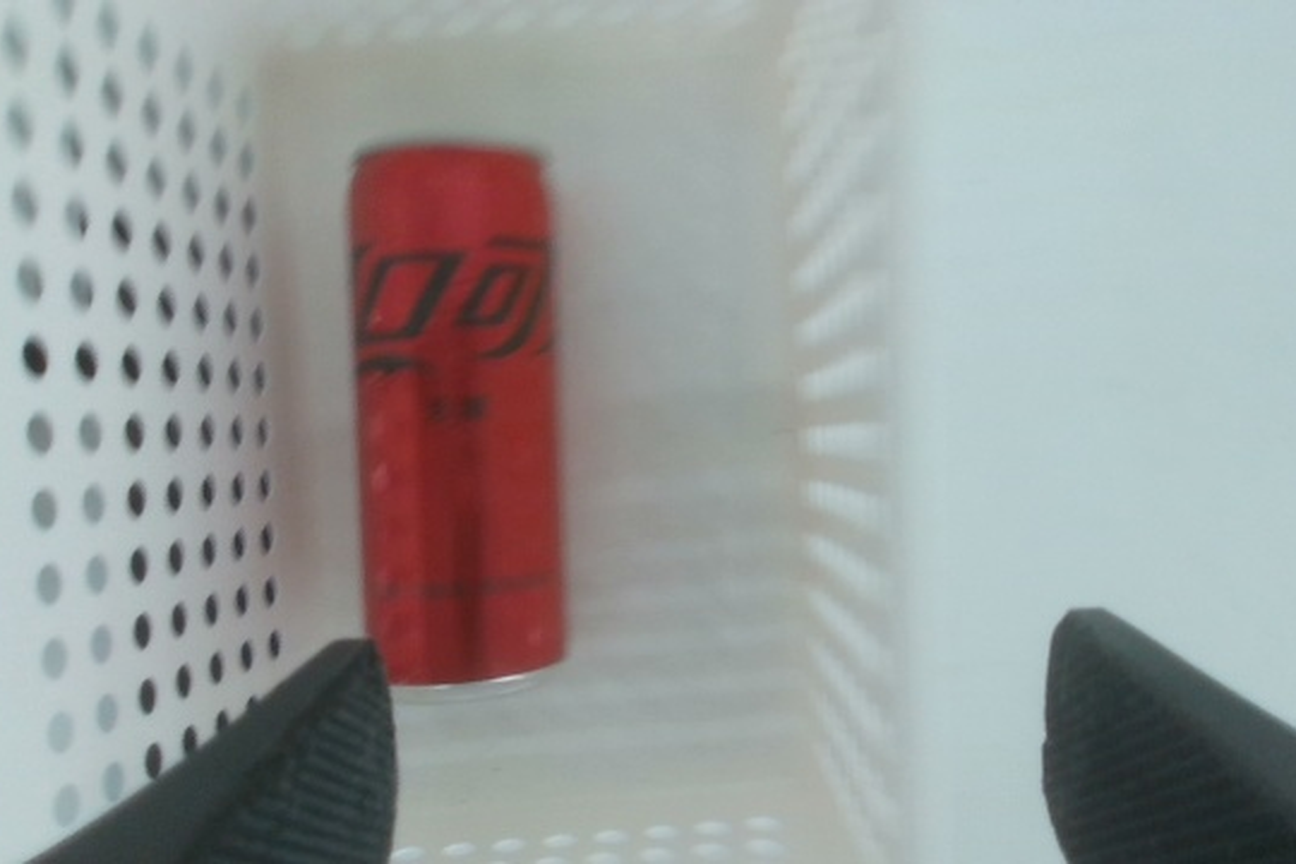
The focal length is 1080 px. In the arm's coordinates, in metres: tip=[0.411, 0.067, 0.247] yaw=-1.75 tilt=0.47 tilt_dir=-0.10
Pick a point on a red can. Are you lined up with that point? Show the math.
Red can: at (457, 409)
Where the gripper would land: (748, 591)
Offset right in the picture ≈ -0.067 m
Offset up in the picture ≈ 0.050 m
Picture right, in the arm's axes = (cos(yaw), sin(yaw)) = (cos(-1.75), sin(-1.75)) = (-0.178, -0.984)
Picture up, in the arm's axes = (-sin(yaw), cos(yaw)) = (0.984, -0.178)
Move = offset right × picture right + offset up × picture up = -0.067 × (-0.178, -0.984) + 0.050 × (0.984, -0.178) = (0.061, 0.057) m
New position = tip + move = (0.411, 0.067) + (0.061, 0.057) = (0.472, 0.124) m
Distance to move = √(0.061² + 0.057²) = 0.083 m
Lined up (within 0.02 m)? 0.083 ≥ 0.02, so no
